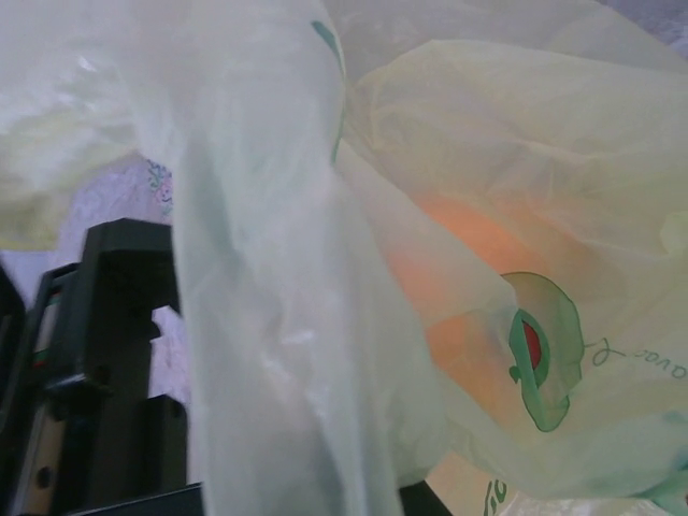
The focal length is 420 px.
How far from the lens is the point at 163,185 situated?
1.316ft

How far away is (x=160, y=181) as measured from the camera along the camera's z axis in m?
0.404

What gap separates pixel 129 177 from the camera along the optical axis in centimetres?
45.3

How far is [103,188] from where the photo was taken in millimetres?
499

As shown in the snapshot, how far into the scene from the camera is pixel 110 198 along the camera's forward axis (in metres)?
0.486
